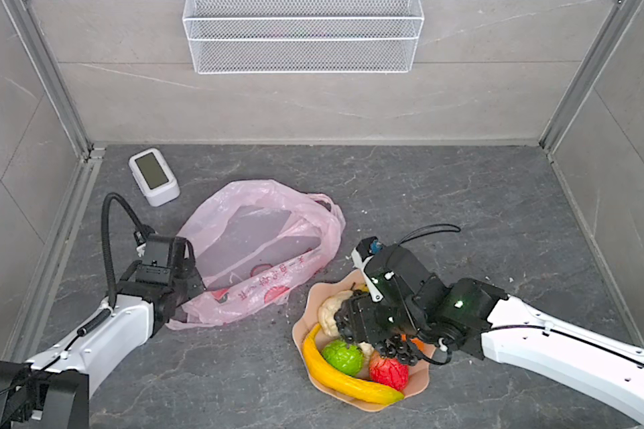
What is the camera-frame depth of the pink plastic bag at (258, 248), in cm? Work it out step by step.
Edge pixels: (251, 316), (265, 181)
Real span ~ 26.4 cm
Span in the image = sqrt((265 - 251)**2 + (316 - 181)**2) = 136 px
Focal length ~ 490 px
Distance from the camera = focal length * real span / span in the image = 490 * 26.4 / 136 = 95.1 cm
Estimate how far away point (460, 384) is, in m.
0.860
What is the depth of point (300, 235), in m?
1.051
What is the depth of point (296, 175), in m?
1.172
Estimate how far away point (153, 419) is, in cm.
82.5
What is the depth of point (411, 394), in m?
0.794
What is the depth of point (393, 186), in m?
1.153
